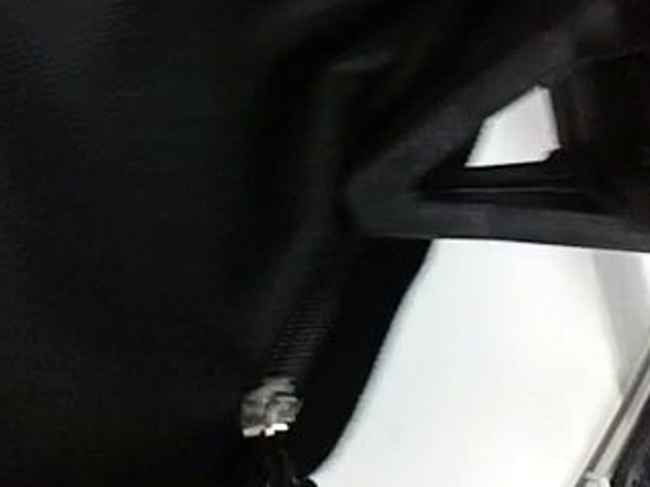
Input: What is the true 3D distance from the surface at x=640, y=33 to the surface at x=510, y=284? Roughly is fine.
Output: 25 centimeters
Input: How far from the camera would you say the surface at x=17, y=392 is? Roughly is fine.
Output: 12 centimeters
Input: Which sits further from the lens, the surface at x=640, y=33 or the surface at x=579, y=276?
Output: The surface at x=579, y=276
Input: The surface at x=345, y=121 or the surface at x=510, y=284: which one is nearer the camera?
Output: The surface at x=345, y=121
